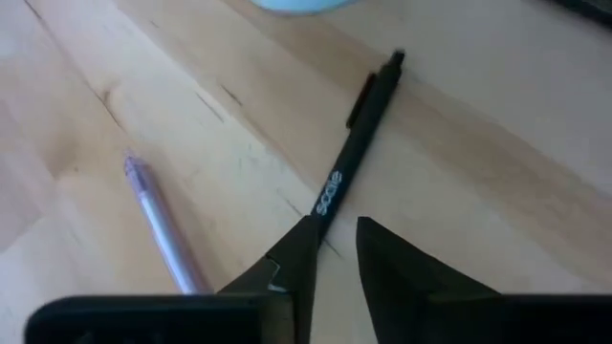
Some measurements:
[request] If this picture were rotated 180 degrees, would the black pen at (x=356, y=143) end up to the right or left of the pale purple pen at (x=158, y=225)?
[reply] left
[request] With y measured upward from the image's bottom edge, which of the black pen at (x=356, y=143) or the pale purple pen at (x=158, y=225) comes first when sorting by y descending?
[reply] the black pen
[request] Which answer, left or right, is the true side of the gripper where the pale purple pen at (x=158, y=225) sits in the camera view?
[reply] left
